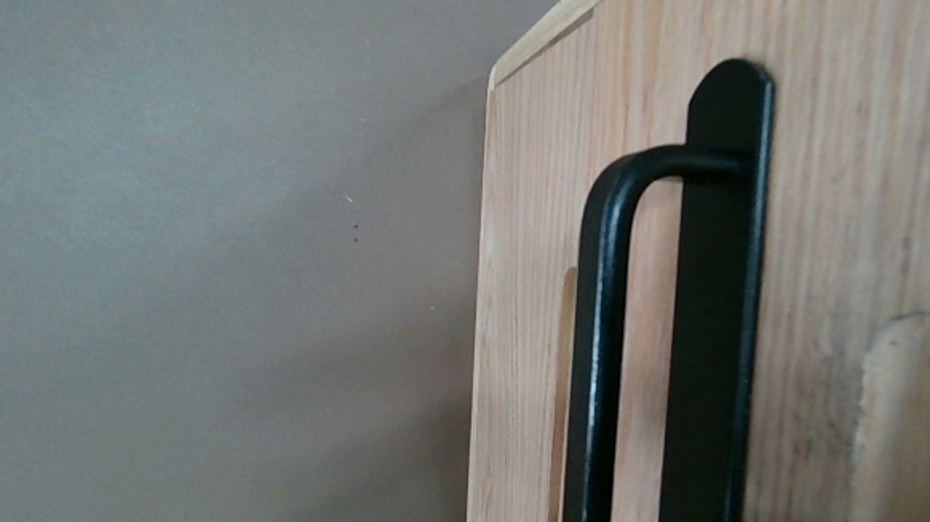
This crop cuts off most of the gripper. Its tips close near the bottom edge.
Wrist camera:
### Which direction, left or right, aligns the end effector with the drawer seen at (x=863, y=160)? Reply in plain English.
For the drawer seen at (x=863, y=160), it's right.

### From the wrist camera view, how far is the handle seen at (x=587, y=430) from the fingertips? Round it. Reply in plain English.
Something like 0.05 meters.

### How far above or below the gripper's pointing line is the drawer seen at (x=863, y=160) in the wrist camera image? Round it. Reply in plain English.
About 0.09 meters up.

